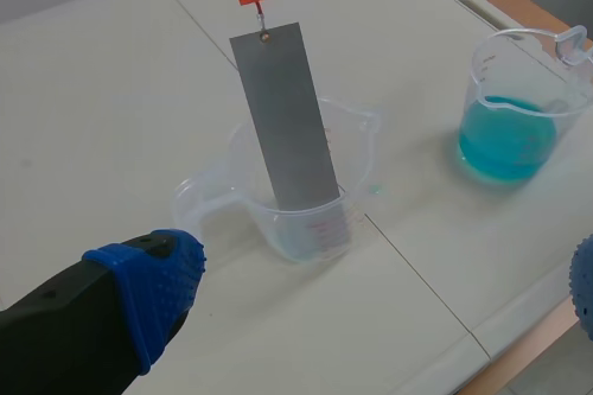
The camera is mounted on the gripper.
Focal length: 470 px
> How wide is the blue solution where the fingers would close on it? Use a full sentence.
The estimated width of the blue solution is 7.1 centimetres.
